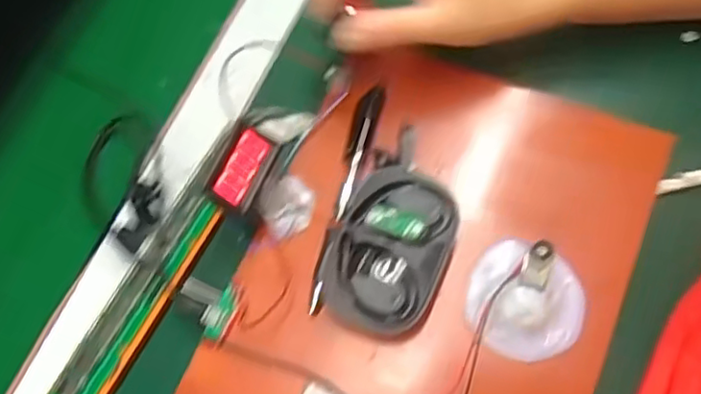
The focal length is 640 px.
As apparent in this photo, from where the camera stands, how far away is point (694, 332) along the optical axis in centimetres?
30.7

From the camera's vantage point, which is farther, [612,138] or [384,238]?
[612,138]

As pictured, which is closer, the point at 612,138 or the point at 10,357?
the point at 612,138

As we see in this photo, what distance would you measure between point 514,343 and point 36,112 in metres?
0.411

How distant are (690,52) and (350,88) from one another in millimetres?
223

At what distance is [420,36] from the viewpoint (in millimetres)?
353

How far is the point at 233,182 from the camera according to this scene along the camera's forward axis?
1.111 ft

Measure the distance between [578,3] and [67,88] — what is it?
1.298ft

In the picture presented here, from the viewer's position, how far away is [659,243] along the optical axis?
36.8 cm

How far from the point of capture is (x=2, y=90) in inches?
20.08

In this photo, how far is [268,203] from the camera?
1.204 ft

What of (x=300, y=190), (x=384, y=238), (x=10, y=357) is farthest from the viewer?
(x=10, y=357)

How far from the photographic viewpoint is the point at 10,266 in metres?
0.508

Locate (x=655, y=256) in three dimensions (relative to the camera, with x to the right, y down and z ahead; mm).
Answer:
(174, 34, 367)

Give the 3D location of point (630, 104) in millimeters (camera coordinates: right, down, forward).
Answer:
(195, -64, 448)

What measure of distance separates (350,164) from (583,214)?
14.3 centimetres

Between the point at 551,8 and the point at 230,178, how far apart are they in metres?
0.204

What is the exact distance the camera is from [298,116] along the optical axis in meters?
0.401

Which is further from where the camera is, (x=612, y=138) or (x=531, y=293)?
(x=612, y=138)

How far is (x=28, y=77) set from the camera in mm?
517

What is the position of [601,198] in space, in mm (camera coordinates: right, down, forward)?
(149, 1, 384)

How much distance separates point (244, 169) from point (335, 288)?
3.12 inches

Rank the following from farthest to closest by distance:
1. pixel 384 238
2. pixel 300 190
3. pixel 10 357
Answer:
pixel 10 357, pixel 300 190, pixel 384 238
